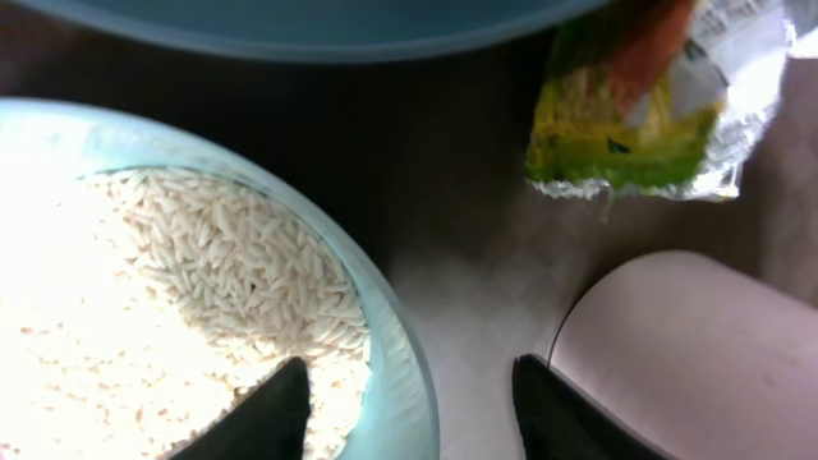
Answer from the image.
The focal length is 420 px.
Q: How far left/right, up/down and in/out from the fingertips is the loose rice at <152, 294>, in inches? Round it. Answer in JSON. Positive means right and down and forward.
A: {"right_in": -2, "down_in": -1, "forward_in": 0}
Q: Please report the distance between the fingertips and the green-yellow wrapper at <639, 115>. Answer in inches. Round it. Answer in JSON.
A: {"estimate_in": 3}
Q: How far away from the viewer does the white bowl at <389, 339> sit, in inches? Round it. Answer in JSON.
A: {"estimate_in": 4}
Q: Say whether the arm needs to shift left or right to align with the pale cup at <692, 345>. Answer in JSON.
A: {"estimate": "right"}
